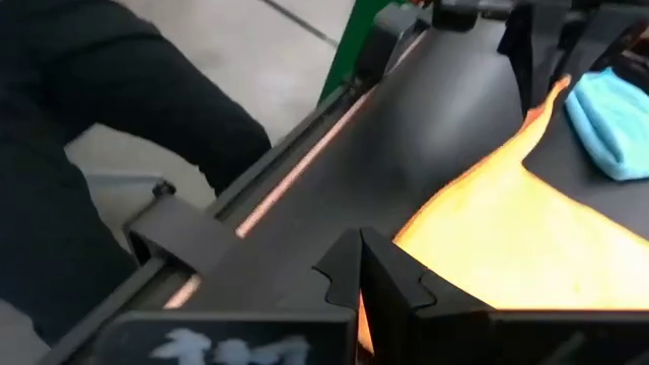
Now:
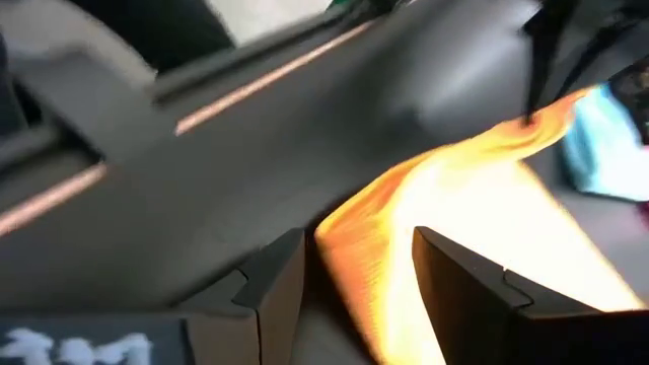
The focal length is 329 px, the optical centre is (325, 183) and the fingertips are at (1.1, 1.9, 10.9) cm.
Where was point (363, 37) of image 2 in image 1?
[366, 106]
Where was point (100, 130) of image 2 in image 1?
[188, 251]
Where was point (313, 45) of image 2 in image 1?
[327, 127]
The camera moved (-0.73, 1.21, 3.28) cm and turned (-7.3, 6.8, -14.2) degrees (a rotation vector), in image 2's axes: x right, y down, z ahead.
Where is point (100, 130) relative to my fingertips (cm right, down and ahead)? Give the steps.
In image 1: (188, 251)
Lens distortion: small
With the camera's turn undone = (188, 251) rotated by (7.3, -6.8, 14.2) degrees = (134, 169)
Shift in y = 169 - 130 = 39 px
Pixels from centre = 169 - 183 = -14 px
Depth = (focal length * move down - pixels from centre * move ahead) / shift = (329 * 1.21 - (-14) * 3.28) / 39 = (398.09 - (-45.92)) / 39 = 444.01 / 39 = 11.4 cm
Right of the camera = (x - centre x) * depth / focal length = (100 - 325) * 11.4 / 329 = -7.8 cm
Down from the camera = (y - centre y) * depth / focal length = (130 - 183) * 11.4 / 329 = -1.8 cm
From the fingertips = (right, down, depth) - fingertips = (-7.8, -1.8, 11.4) - (1.1, 1.9, 10.9) = (-8.9, -3.7, 0.5) cm
Between the fingers? no
